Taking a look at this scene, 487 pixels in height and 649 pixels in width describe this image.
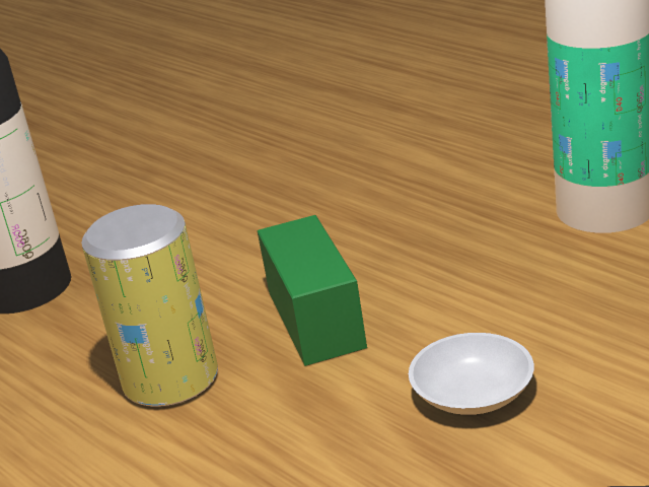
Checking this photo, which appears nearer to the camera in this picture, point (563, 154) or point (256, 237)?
point (563, 154)

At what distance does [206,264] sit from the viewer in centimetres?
96.9

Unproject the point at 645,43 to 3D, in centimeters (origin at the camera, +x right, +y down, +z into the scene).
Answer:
(22.7, -14.2, 85.8)

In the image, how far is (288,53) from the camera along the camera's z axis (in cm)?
134.2

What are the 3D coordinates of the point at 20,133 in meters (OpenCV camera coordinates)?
(-0.222, -0.081, 0.901)

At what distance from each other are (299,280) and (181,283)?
85 millimetres

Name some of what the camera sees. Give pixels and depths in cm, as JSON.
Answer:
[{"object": "block", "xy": [312, 289], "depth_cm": 80.6}, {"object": "can", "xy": [151, 304], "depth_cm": 77.0}, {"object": "bowl", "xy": [471, 372], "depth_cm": 79.1}]

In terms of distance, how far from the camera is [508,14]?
53.14 inches

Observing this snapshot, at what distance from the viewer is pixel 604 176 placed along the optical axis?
89.9 centimetres

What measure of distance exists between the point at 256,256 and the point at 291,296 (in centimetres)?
17.0

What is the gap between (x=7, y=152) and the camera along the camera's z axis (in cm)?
89.2

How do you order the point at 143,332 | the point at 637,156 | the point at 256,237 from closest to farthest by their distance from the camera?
the point at 143,332, the point at 637,156, the point at 256,237

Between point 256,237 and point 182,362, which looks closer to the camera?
point 182,362

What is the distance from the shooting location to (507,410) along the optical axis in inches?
29.87

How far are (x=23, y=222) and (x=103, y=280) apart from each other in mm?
178

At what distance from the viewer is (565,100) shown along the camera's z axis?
885 millimetres

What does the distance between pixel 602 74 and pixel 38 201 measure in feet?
1.399

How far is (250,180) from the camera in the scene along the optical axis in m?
1.087
